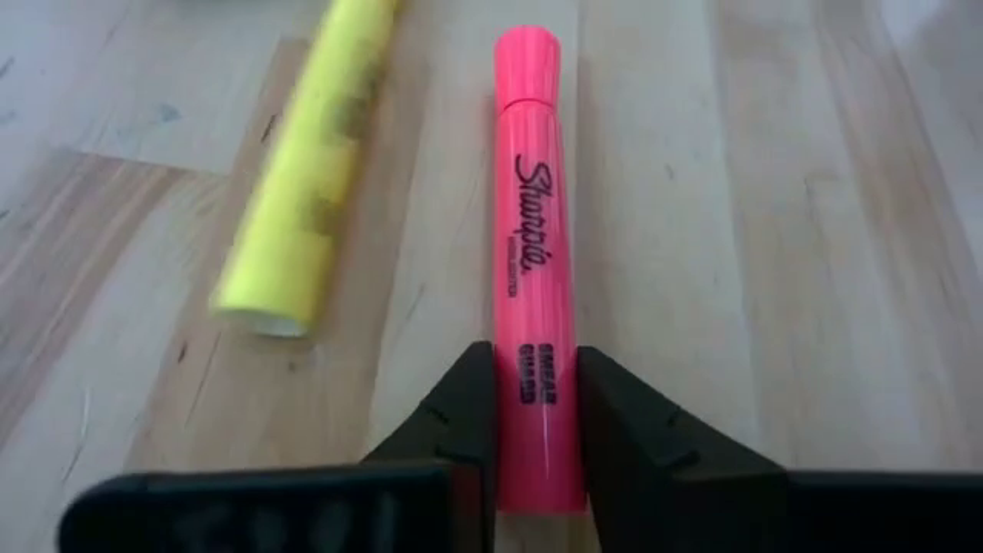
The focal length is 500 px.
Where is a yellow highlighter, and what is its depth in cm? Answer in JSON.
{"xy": [268, 294], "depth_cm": 9.2}
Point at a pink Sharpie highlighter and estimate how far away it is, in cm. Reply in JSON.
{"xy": [541, 470], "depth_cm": 8.9}
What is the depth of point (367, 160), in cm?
12.3
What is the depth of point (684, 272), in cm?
12.6
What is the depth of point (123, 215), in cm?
10.7
